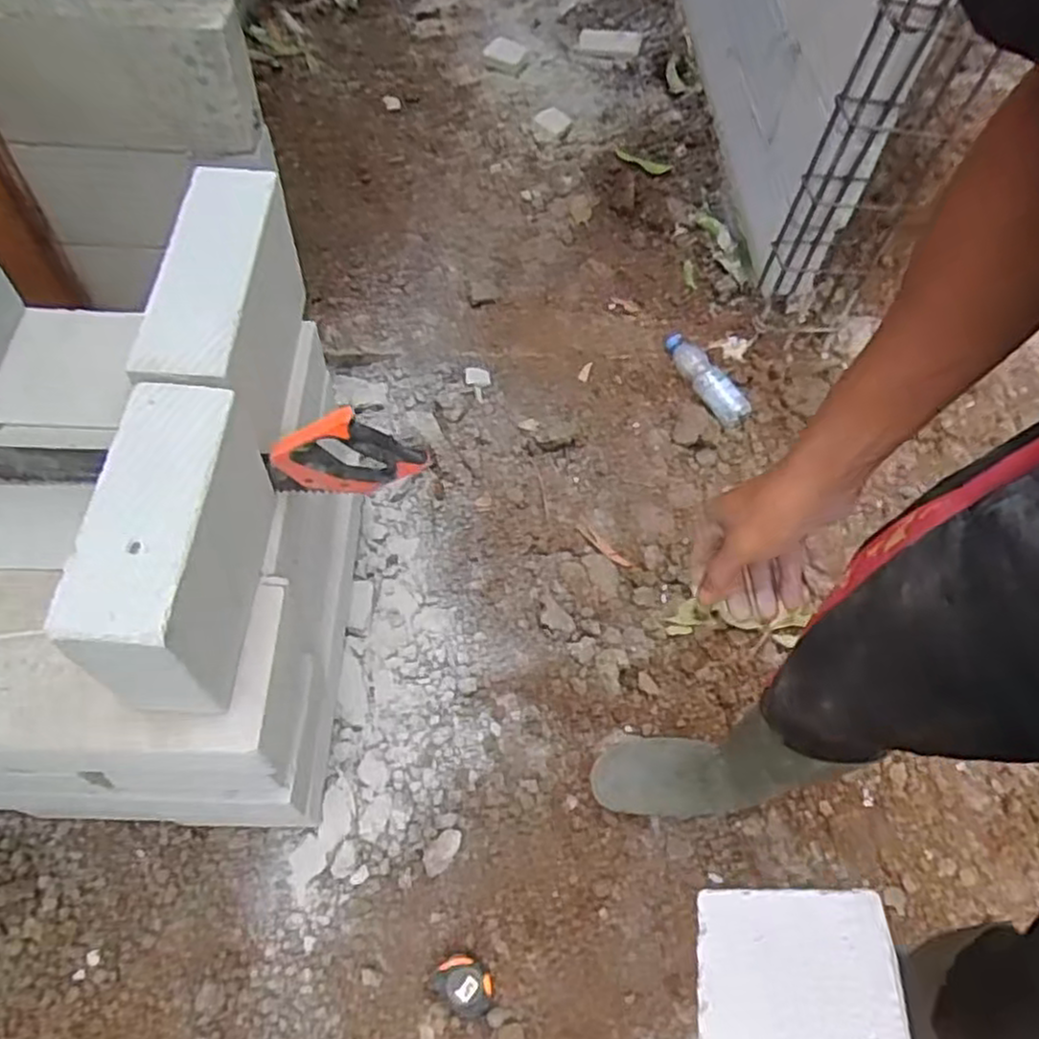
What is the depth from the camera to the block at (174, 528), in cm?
73.0
